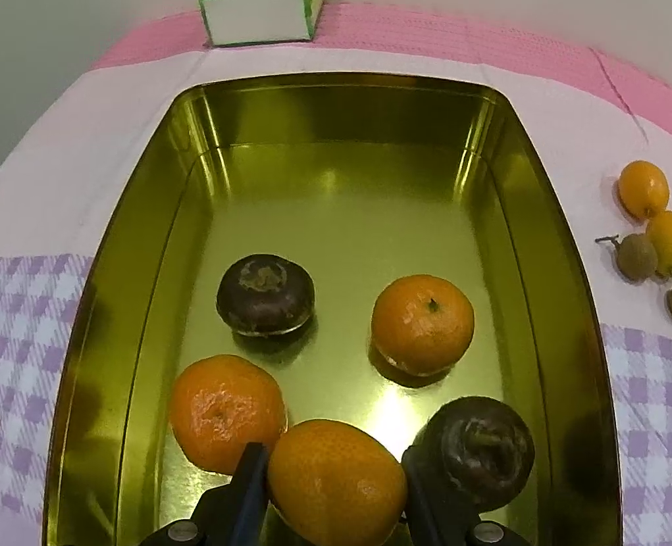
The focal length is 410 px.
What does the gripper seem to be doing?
It seems to be picking up or putting down an orange fruit in the tray.
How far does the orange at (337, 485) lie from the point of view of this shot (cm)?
It's 8.9 cm away.
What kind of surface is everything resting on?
Everything rests on a surface covered with a pink, white and purple checked cloth.
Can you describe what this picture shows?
A gripper holds an orange fruit over a shiny gold-coloured tray containing two other orange fruits and two dark, roundish items, with a few small fruits on the cloth to the right.
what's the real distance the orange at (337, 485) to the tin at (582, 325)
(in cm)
Approximately 9.8 cm.
